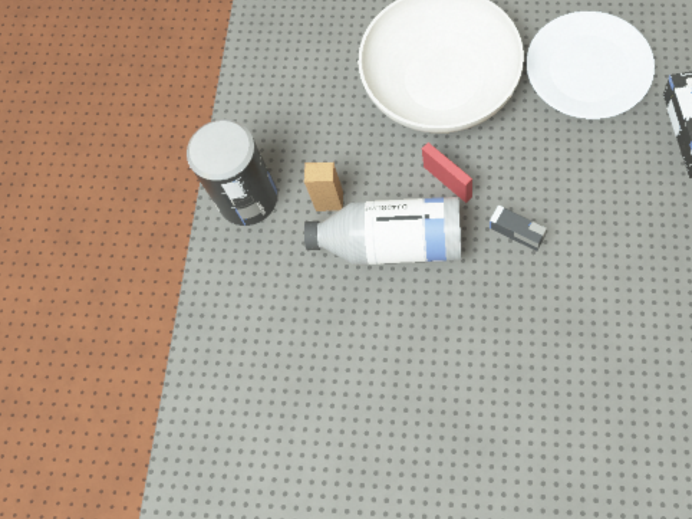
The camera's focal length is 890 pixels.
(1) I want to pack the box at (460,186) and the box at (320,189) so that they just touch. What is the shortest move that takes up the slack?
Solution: 9.1 cm
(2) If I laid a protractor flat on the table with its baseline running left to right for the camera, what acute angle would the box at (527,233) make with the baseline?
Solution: 31 deg
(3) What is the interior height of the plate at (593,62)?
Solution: 0.9 cm
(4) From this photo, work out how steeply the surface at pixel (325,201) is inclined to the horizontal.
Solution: 90 deg
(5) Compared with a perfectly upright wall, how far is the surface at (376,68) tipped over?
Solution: 50 deg
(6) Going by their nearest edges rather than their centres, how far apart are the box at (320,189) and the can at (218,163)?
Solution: 4.2 cm
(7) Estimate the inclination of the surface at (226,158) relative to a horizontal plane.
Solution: 0 deg
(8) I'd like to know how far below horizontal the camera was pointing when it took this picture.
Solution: 68 deg
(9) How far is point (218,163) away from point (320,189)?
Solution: 11.0 cm
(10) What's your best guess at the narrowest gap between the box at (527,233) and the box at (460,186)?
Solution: 3.3 cm
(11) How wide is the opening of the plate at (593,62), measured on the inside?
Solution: 13.5 cm
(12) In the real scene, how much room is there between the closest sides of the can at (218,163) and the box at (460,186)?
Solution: 16.1 cm
